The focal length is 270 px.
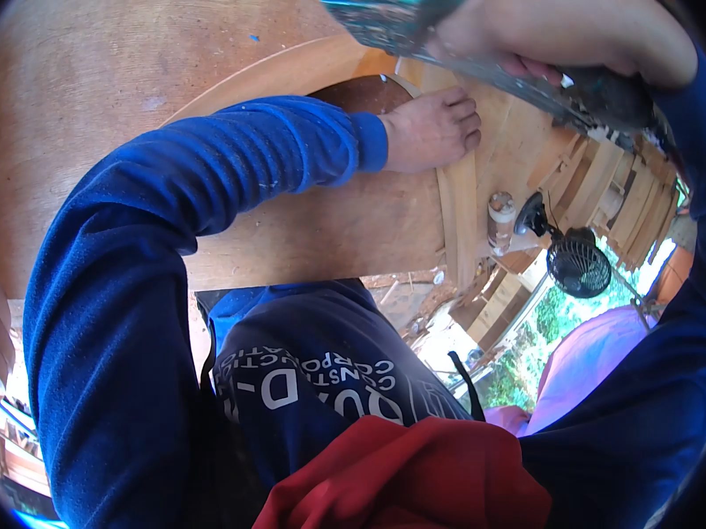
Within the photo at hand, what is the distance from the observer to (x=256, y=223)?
31.5 centimetres

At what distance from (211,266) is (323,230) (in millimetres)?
160

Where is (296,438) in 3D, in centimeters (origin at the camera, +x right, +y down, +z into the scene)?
(-3.4, 11.0, 14.4)

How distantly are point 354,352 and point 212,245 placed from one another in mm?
212

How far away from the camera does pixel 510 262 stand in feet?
7.676

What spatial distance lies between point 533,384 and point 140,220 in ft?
21.185

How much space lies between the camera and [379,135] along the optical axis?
23.1 cm

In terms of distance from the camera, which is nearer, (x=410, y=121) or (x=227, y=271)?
(x=410, y=121)

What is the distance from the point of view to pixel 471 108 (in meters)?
0.255

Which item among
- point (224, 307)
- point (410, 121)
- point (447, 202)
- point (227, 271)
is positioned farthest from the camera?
point (224, 307)

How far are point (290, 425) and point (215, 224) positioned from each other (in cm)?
15.0

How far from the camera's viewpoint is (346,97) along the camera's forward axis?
258 millimetres

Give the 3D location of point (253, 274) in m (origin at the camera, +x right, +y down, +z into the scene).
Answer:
(-0.140, 0.015, 0.364)

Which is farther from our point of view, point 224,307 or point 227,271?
point 224,307

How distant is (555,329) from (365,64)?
781.4 centimetres

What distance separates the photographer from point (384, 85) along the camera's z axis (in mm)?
262

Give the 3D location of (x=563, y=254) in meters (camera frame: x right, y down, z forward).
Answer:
(0.528, -0.019, 0.530)

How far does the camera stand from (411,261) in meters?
0.503

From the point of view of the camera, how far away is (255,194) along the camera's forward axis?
0.188 m

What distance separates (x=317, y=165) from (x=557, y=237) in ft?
2.220

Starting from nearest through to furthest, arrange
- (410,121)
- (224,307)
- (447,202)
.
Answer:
1. (410,121)
2. (447,202)
3. (224,307)

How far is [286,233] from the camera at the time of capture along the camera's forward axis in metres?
0.347

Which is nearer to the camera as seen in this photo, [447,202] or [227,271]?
[227,271]
